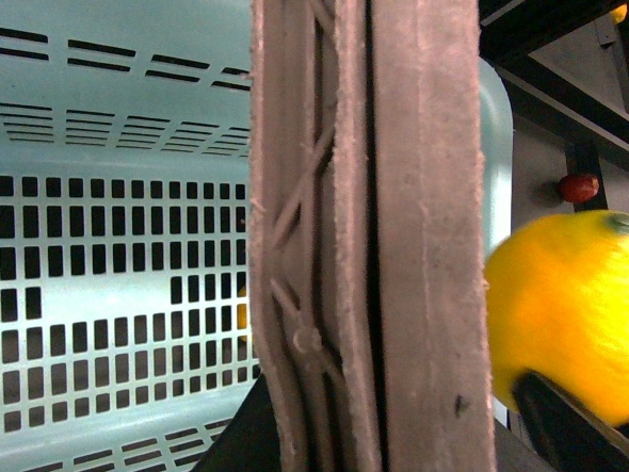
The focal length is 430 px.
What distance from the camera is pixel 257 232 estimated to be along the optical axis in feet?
0.241

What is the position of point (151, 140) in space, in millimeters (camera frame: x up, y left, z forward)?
(59, 100, 259)

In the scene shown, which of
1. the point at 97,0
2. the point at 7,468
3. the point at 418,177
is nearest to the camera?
the point at 418,177

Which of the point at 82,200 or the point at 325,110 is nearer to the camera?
the point at 325,110

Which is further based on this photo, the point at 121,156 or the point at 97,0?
the point at 121,156

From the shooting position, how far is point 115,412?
296mm

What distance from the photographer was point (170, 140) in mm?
266

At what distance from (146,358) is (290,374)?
0.898 ft

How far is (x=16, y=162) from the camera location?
0.850ft

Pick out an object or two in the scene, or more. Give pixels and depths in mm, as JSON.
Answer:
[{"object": "slotted basket wall", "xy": [94, 94], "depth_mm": 177}, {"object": "blurred lemon", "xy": [574, 307], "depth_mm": 128}]

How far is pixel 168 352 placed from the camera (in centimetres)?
31.3

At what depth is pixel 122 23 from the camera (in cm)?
13.3

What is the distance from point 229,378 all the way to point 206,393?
2.3 centimetres

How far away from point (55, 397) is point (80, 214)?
0.407 feet

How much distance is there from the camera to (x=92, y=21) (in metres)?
0.130

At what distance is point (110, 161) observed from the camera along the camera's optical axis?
0.285 meters

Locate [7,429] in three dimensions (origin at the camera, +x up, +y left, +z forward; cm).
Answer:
(-12.5, 19.7, 26.5)

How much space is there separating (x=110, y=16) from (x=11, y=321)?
8.84 inches
